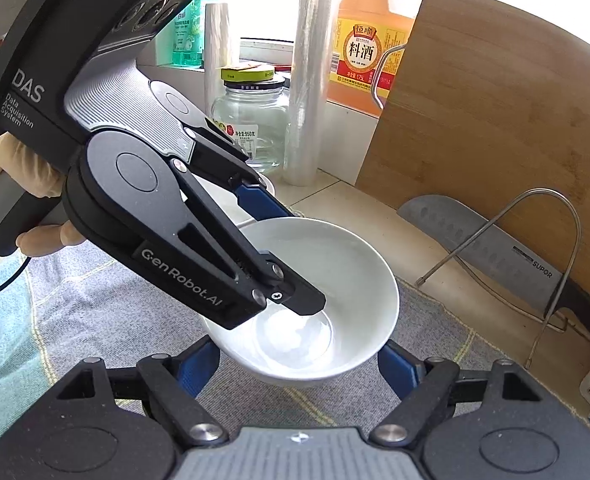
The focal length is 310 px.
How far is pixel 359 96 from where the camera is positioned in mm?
370

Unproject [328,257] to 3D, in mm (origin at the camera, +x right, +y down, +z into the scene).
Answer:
(19, 10, 180)

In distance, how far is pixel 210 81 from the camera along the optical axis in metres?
0.43

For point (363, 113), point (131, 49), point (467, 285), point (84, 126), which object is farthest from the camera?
point (363, 113)

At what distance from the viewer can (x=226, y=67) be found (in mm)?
359

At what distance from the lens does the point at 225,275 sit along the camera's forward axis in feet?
0.33

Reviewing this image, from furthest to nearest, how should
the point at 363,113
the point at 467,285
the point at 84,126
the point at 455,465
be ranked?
the point at 363,113 → the point at 467,285 → the point at 84,126 → the point at 455,465

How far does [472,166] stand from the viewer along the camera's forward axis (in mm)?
246

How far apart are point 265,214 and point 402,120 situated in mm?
183

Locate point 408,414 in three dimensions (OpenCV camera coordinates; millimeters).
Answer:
(26, 38, 59)

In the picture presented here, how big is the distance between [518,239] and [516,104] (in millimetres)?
123

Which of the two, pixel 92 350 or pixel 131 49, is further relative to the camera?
pixel 92 350

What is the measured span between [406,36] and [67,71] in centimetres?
35.0

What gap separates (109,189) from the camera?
7.8 cm

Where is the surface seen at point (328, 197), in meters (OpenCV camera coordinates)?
(0.044, -0.056, 0.409)

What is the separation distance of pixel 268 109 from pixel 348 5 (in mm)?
181

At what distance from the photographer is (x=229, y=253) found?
0.12 m

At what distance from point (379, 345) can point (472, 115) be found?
0.23 meters

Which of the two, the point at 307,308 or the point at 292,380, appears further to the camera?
the point at 307,308

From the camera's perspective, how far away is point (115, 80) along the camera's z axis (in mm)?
112

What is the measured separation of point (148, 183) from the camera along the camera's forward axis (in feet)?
0.31

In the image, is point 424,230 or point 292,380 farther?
point 424,230

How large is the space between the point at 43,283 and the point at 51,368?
0.11 meters
